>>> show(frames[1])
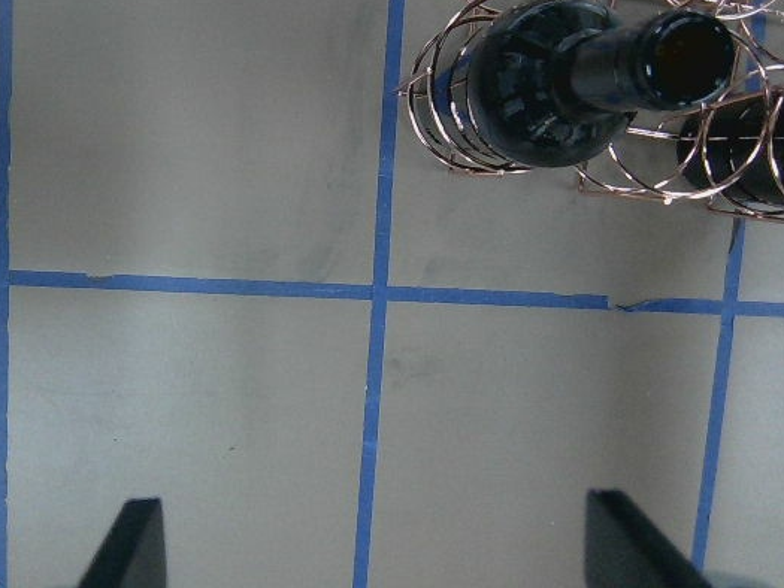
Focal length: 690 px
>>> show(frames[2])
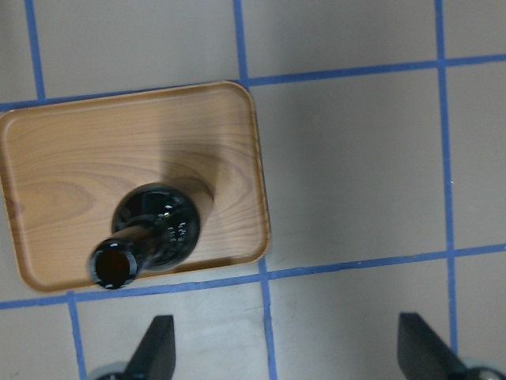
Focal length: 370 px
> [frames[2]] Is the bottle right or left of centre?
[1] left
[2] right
1
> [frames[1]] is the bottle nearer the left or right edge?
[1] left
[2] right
2
